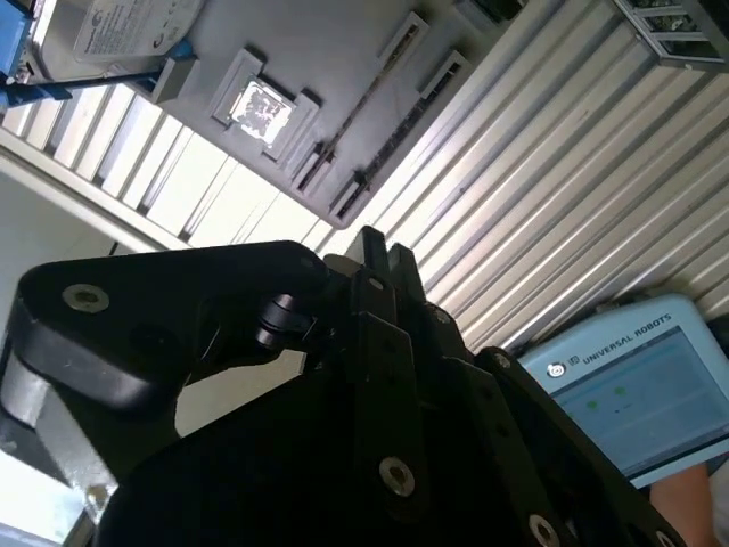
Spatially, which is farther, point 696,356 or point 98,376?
point 696,356

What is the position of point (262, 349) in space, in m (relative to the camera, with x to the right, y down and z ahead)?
(-0.023, 0.017, 0.102)

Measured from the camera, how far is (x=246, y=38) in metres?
0.306

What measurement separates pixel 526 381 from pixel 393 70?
0.864 feet

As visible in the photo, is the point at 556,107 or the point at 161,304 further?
the point at 556,107

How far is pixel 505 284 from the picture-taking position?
40.3 centimetres

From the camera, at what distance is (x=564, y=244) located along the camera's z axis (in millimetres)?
383

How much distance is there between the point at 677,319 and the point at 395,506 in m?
0.415

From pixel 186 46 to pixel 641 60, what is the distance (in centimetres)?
31.7

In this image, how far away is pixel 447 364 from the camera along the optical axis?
99mm

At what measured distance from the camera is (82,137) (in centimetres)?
34.8

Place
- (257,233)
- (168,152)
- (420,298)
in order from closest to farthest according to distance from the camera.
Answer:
(420,298) → (168,152) → (257,233)

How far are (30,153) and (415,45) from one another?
31.0cm

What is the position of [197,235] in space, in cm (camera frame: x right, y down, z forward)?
(-14.3, -3.2, 38.6)

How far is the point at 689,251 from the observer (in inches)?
15.09

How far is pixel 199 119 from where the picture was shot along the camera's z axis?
33.1 centimetres

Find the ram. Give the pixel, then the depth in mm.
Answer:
(359, 100), 324 mm

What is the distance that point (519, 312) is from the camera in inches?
16.41
